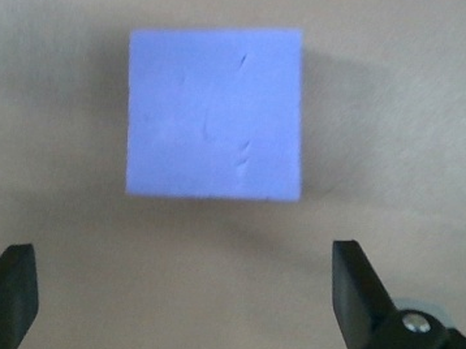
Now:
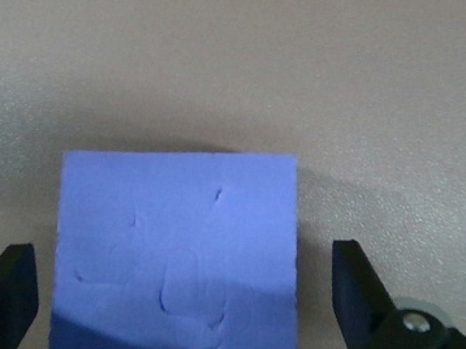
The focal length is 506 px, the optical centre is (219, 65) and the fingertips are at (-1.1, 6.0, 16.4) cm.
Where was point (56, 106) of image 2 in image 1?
[112, 3]
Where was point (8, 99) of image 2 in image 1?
out of view
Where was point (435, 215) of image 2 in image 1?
[415, 85]
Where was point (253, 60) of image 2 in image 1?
out of view
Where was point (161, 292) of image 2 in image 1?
[205, 125]
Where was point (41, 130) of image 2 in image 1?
[101, 23]
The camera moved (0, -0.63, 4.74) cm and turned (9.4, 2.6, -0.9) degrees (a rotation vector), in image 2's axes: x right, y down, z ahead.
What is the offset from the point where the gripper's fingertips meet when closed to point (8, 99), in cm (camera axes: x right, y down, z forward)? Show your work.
In image 1: out of view, so can't triangulate
Depth by eye ≈ 19.9 cm
Right of the camera = (x - centre x) · depth / focal length = (8 - 219) · 19.9 / 506 = -8.3 cm
Down from the camera = (y - centre y) · depth / focal length = (99 - 65) · 19.9 / 506 = 1.3 cm
Offset = (right, down, depth) - fingertips = (-8.3, 1.3, 19.9) - (-1.1, 6.0, 16.4) = (-7.2, -4.7, 3.5) cm
Between the fingers? no
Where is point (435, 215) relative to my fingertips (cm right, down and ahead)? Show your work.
In image 1: (415, 85)
Lens distortion: small
With the camera's turn undone = (415, 85) rotated by (-9.4, -2.6, 0.9) degrees = (392, 171)
Parallax in y = 171 - 215 = -44 px
Pixels from centre = 171 - 65 = 106 px
Depth = (focal length · move down - pixels from centre · move ahead) / parallax = (506 · (-0.63) - 106 · 4.74) / (-44) = (-318.78 - 502.44) / (-44) = -821.22 / (-44) = 18.7 cm
Right of the camera = (x - centre x) · depth / focal length = (435 - 219) · 18.7 / 506 = 8.0 cm
Down from the camera = (y - centre y) · depth / focal length = (215 - 65) · 18.7 / 506 = 5.5 cm
Offset = (right, down, depth) - fingertips = (8.0, 5.5, 18.7) - (-1.1, 6.0, 16.4) = (9.1, -0.5, 2.3) cm
Between the fingers? no
